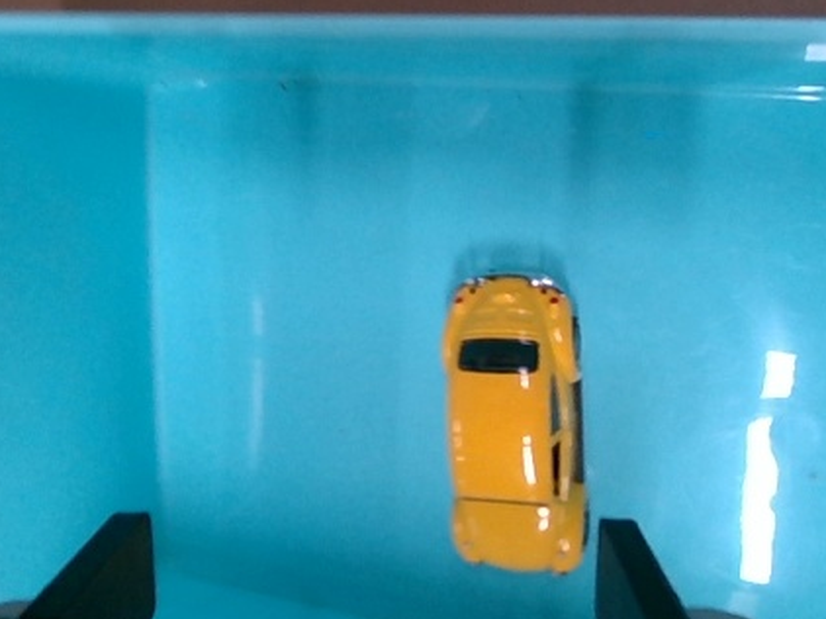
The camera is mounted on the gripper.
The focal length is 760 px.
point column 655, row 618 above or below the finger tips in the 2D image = Below.
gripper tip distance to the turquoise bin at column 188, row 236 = 17.9 centimeters.
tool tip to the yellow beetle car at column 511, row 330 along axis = 8.4 centimeters.
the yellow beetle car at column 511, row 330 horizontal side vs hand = Right.
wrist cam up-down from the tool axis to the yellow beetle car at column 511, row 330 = Up 2.8 centimeters.
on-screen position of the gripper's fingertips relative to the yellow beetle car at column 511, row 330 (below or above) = Below.
